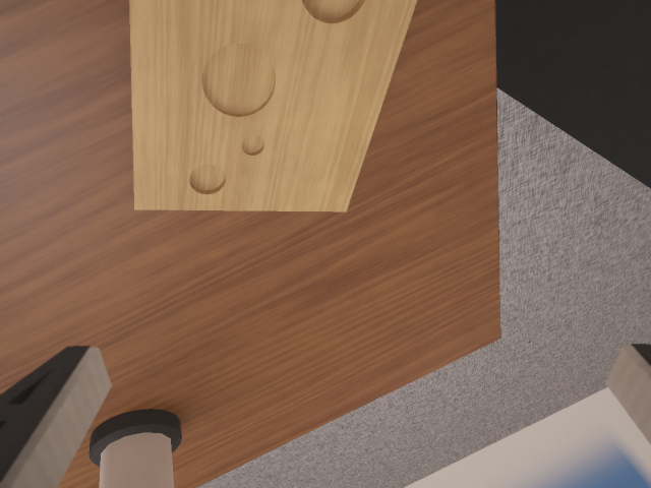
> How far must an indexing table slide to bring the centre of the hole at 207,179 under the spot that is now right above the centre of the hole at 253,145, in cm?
about 3.8 centimeters
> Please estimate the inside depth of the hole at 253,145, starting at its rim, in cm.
about 0.4 centimeters
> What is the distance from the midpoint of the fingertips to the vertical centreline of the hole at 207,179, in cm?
about 8.7 centimeters
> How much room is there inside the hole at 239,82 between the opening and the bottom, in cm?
about 0.4 centimeters
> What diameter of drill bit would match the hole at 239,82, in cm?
about 4.3 centimeters
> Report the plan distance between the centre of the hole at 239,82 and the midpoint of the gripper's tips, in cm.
about 2.5 centimeters
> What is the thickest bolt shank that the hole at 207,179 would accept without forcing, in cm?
about 2.4 centimeters
